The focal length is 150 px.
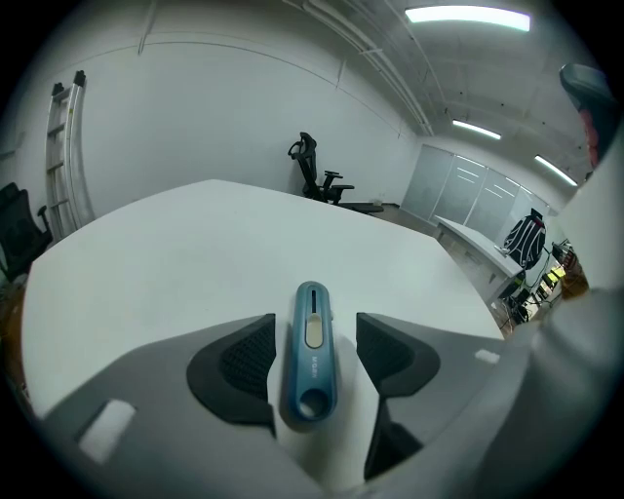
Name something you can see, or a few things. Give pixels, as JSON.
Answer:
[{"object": "utility knife", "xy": [310, 354]}]

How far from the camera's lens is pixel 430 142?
5.973 feet

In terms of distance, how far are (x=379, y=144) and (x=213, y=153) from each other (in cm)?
192.0

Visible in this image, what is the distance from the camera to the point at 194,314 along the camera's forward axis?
0.081 m

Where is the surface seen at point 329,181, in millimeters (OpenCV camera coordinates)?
(145, -579, 1215)

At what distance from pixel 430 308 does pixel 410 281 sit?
41 millimetres

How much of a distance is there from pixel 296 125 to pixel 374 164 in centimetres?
122.7

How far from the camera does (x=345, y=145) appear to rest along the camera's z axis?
137.3 cm

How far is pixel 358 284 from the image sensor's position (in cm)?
14.1

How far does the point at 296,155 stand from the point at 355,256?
0.578m

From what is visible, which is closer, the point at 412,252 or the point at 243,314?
the point at 243,314

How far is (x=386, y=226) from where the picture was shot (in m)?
0.296

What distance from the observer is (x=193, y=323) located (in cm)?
7.6

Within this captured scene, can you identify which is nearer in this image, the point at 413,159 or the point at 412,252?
the point at 412,252

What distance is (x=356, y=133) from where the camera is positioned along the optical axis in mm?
1344

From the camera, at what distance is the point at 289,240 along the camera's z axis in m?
0.180

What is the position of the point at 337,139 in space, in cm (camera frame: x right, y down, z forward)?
(25.8, -110.6, 128.8)

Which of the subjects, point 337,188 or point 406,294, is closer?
point 406,294
